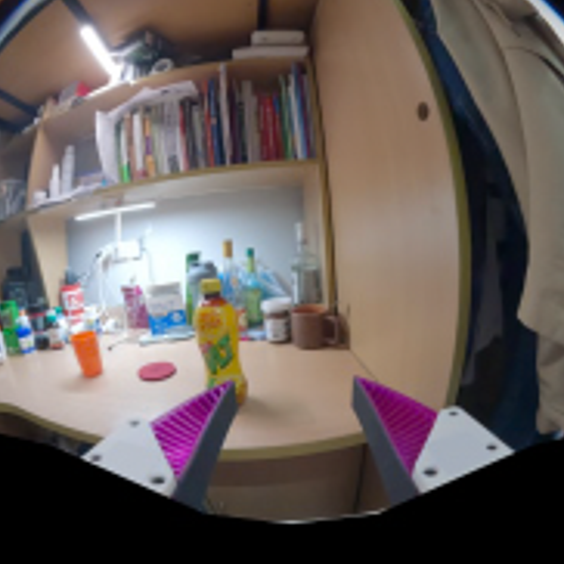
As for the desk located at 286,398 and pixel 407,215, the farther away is the desk located at 286,398.
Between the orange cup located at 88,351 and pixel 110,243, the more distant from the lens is pixel 110,243.
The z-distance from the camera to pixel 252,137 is 0.666 metres.
